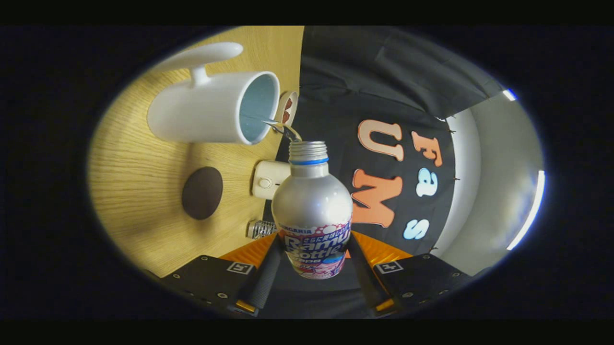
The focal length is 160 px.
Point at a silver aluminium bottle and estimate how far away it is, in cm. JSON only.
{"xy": [312, 199], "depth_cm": 10.3}
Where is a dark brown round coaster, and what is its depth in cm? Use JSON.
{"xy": [203, 187], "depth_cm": 20.6}
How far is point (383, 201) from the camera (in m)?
0.738
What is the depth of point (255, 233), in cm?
41.4
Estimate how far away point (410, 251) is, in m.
0.728
